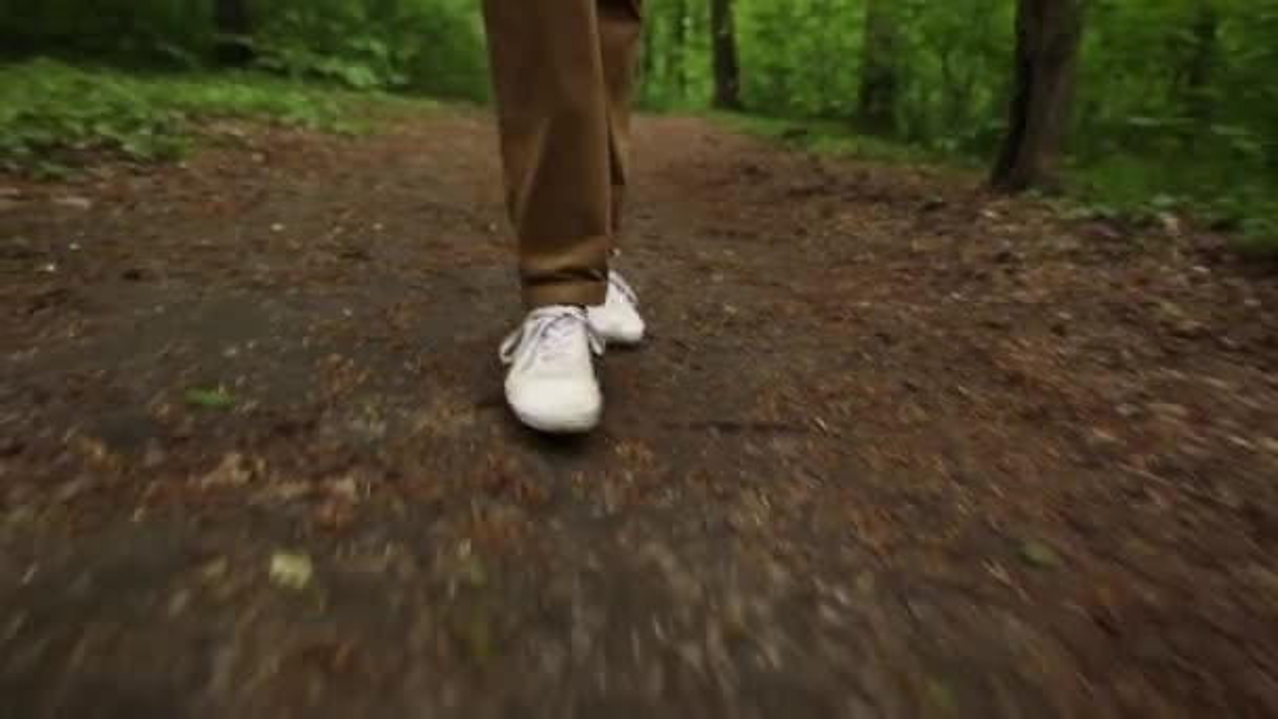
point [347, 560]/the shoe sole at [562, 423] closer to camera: Point [347, 560].
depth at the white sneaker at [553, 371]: 5 feet.
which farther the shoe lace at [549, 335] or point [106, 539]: The shoe lace at [549, 335].
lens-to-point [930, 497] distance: 4 feet.
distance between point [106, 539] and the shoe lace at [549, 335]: 2 feet.
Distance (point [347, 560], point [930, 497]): 2 feet.
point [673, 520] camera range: 4 feet.
